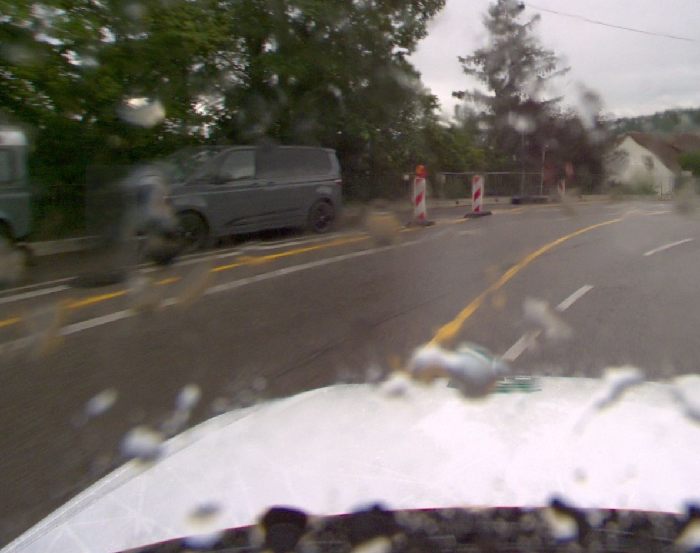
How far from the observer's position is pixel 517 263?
8.78 meters

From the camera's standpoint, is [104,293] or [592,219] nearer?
[104,293]

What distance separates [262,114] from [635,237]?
1128 centimetres

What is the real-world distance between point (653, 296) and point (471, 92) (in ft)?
99.0

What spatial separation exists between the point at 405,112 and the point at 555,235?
8.98 m

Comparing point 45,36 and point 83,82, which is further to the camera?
point 83,82

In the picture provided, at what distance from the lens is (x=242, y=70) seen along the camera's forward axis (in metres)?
18.7

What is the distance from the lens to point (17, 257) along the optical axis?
910cm

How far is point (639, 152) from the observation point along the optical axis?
164 feet

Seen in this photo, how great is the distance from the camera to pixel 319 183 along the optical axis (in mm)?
12739

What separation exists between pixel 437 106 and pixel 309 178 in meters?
12.8

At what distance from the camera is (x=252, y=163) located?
39.4 feet

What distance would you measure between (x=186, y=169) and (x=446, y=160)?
15.2 metres

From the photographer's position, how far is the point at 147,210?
10.3m

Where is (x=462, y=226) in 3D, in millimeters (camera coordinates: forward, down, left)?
(13688, -1137, -2744)

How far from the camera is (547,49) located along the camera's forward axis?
103 ft

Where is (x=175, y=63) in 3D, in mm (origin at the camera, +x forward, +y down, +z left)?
(17041, -6011, 4850)

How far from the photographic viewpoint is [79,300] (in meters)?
7.88

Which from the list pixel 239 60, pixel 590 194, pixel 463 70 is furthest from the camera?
pixel 463 70

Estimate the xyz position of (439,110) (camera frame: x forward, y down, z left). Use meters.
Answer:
(23.40, -6.86, -3.74)

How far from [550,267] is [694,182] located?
2548cm

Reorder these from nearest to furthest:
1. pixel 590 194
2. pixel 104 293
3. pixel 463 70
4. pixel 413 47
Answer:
pixel 104 293 → pixel 413 47 → pixel 590 194 → pixel 463 70
